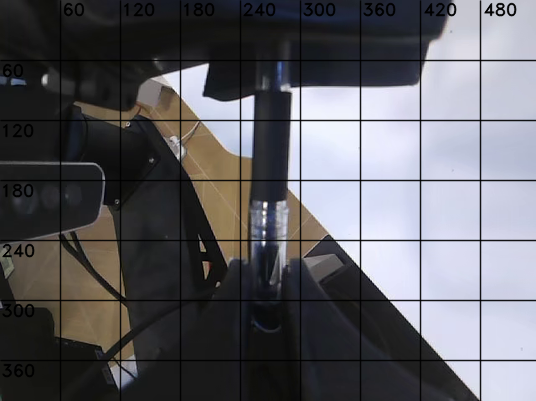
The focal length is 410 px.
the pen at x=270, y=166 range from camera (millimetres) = 98
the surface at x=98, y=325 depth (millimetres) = 1871
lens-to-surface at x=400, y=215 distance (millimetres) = 370
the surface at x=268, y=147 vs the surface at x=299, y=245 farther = surface at x=299, y=245
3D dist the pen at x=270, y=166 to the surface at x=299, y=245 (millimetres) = 1255
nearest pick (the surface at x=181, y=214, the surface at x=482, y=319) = surface at x=482, y=319
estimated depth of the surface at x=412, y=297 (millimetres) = 354
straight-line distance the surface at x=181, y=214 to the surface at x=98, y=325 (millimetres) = 1633
